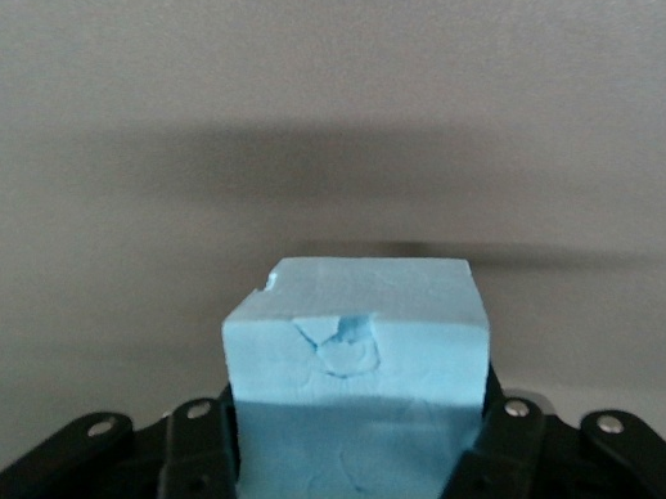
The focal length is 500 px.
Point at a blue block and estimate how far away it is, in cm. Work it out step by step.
Position in the image: (359, 355)
Endpoints: (230, 379), (485, 379)
Apparent span = 485 − 230 = 255 px
True span ≈ 5.8 cm
Depth = focal length × true span / apparent span = 500 × 5.8 / 255 = 11.4 cm
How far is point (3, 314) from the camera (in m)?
0.243
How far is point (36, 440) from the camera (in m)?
0.263
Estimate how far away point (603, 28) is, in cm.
18.0
